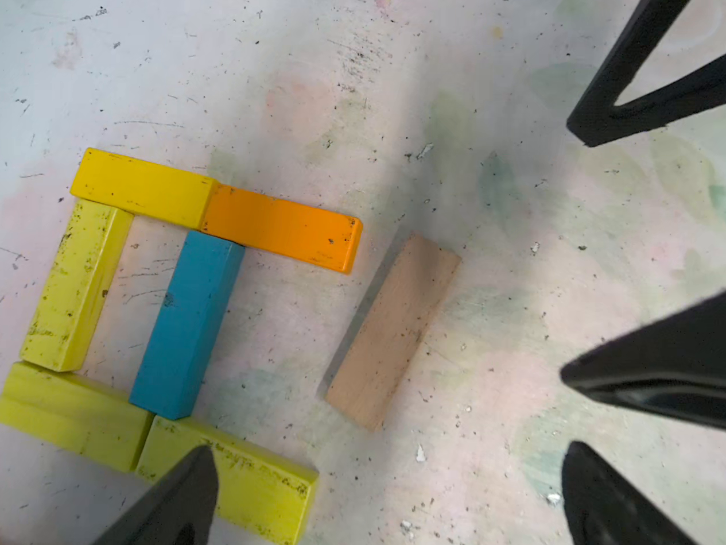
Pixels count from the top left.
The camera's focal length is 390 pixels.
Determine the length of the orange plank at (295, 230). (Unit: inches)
About 3.5 in
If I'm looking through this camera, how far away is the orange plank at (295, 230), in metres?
About 0.208 m
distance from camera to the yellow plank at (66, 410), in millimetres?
About 202 mm
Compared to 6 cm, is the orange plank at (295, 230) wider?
No
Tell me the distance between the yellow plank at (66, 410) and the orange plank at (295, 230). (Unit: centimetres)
About 14.8 cm
